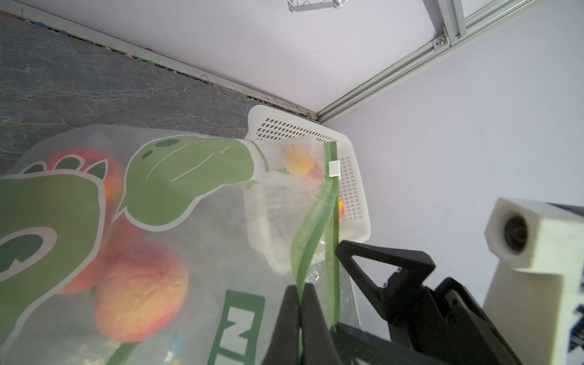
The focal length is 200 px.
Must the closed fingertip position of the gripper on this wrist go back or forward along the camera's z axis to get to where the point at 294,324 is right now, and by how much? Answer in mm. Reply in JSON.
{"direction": "back", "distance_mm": 25}

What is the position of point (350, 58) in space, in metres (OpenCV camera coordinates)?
(0.136, -0.274, 0.495)

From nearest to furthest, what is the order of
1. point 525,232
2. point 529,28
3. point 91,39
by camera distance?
point 525,232
point 91,39
point 529,28

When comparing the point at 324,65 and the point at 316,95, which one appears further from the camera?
the point at 316,95

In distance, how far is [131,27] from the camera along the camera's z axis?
32.8 centimetres

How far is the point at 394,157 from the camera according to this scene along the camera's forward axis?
1.909 ft

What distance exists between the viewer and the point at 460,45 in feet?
1.53

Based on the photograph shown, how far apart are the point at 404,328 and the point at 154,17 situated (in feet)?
1.59

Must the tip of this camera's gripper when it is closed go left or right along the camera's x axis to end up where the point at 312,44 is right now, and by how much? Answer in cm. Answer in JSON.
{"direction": "right", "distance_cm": 3.8}

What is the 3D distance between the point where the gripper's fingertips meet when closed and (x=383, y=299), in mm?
99

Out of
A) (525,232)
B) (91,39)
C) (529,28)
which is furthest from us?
(529,28)

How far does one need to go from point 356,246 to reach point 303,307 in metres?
0.09

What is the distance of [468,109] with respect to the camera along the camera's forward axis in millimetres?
471

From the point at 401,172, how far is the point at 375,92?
0.756ft

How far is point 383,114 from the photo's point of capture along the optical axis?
0.60 meters

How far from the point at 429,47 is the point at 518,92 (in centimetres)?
20.0

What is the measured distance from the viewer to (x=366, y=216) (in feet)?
1.76

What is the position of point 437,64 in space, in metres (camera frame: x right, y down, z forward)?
(0.355, -0.267, 0.507)

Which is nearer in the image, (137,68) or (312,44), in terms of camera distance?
(137,68)

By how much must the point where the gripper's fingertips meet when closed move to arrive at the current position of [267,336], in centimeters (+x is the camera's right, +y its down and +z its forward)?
(-2.7, 9.6, 10.9)

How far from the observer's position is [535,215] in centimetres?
8.5

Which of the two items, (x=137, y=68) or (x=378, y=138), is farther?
(x=378, y=138)

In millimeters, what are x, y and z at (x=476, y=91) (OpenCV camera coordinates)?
(411, -188, 461)

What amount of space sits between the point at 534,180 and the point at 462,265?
22.0 centimetres

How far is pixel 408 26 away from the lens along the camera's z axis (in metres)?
0.43

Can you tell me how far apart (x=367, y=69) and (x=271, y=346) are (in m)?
0.62

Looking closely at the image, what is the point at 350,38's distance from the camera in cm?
43.8
